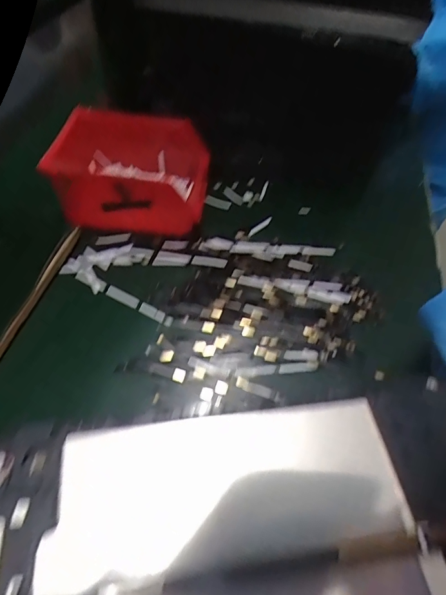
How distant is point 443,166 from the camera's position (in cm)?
76.5

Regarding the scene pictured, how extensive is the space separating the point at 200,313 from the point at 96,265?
114 millimetres

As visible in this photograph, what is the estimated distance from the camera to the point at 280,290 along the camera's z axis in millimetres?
360

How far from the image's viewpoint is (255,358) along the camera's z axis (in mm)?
317

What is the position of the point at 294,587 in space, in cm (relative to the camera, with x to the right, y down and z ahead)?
(2.5, 10.1, 13.7)

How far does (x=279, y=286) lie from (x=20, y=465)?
0.258m

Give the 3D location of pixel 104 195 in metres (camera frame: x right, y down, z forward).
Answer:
(-0.110, -0.094, 0.366)

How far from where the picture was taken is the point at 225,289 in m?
0.358

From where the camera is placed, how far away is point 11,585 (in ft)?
0.421

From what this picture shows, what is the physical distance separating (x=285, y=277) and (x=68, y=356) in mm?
198

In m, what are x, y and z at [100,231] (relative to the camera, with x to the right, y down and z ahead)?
(-0.125, -0.067, 0.401)

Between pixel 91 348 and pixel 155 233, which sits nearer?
pixel 91 348

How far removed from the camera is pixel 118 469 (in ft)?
0.506

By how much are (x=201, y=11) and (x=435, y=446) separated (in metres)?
0.391

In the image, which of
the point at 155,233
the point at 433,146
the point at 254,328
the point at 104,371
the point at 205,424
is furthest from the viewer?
the point at 433,146

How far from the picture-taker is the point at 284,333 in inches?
13.13

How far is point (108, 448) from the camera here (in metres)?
0.158

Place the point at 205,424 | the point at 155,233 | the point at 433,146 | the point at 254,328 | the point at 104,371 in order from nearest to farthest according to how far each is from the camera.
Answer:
the point at 205,424
the point at 104,371
the point at 254,328
the point at 155,233
the point at 433,146

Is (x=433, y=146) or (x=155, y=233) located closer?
(x=155, y=233)

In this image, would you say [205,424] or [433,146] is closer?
[205,424]

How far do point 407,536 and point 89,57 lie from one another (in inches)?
20.93

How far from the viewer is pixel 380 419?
17.5cm

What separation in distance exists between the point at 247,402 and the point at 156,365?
7.5 centimetres
